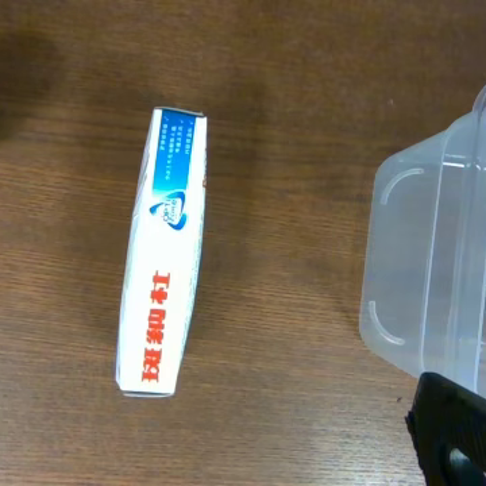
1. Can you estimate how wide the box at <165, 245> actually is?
30 millimetres
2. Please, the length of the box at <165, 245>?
122 millimetres
